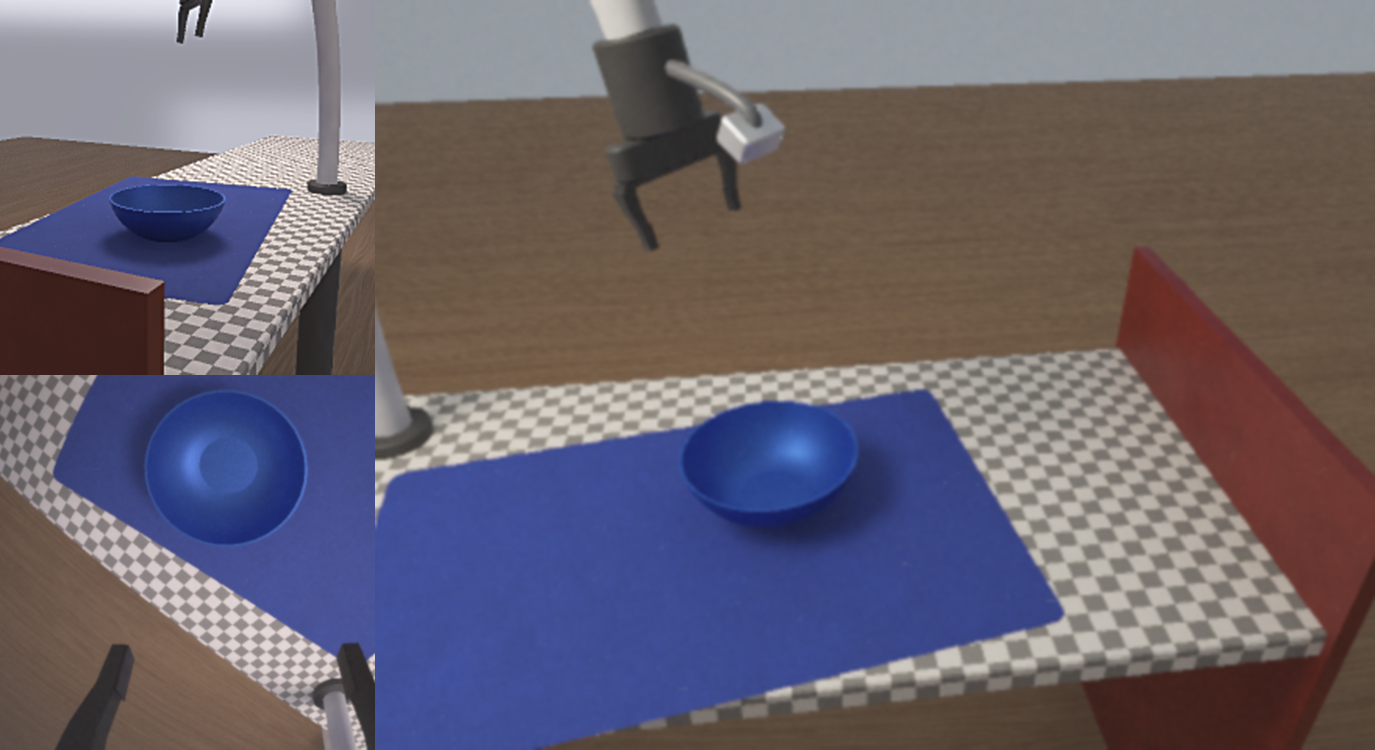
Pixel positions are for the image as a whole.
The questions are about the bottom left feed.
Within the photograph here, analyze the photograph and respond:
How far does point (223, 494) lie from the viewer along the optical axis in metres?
0.410

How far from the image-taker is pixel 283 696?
0.562m

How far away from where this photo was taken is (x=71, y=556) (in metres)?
1.301

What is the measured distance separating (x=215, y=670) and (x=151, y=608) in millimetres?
461

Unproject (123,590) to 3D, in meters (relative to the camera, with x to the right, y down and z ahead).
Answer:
(-0.288, 0.119, 1.320)

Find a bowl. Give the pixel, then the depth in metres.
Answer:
(225,467), 0.395 metres

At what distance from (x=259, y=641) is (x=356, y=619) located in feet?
0.594

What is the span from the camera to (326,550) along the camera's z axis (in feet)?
1.362

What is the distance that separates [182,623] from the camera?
1.726 feet

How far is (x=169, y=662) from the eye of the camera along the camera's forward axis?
1.463 m

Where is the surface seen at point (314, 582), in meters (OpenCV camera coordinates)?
(0.201, 0.030, 0.441)

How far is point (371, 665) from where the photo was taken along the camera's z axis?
485mm

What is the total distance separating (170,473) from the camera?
39.2cm
